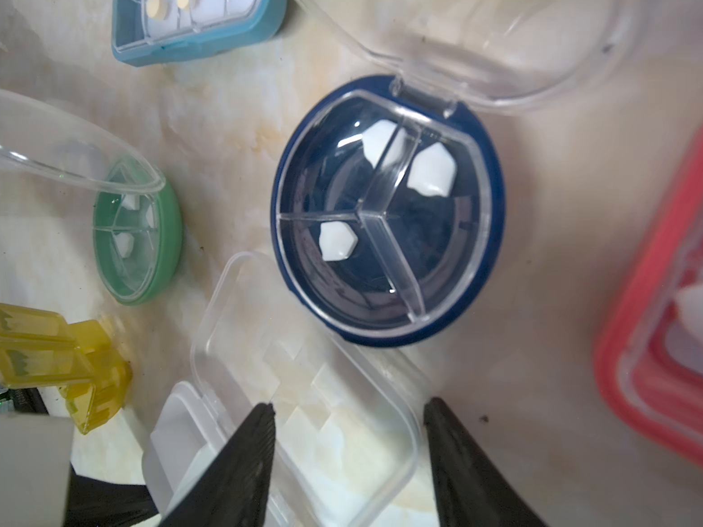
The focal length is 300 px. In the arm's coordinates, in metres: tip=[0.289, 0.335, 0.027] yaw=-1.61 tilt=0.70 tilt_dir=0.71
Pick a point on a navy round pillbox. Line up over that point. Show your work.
Navy round pillbox: at (389, 212)
Going straight down, the gripper lands at: (375, 402)
Gap right in the image ≈ 0.011 m
Gap up in the image ≈ 0.061 m
Image right, in the arm's axes = (cos(yaw), sin(yaw)) = (cos(-1.61), sin(-1.61)) = (-0.039, -0.999)
Image up, in the arm's axes = (-sin(yaw), cos(yaw)) = (0.999, -0.039)
Move = gap right × image right + gap up × image up = 0.011 × (-0.039, -0.999) + 0.061 × (0.999, -0.039) = (0.061, -0.013) m
Goal = tip + move = (0.289, 0.335) + (0.061, -0.013) = (0.350, 0.322) m
Length of the move = √(0.061² + (-0.013)²) = 0.062 m
Lined up to begin with (within 0.02 m)? 0.062 ≥ 0.02, so no
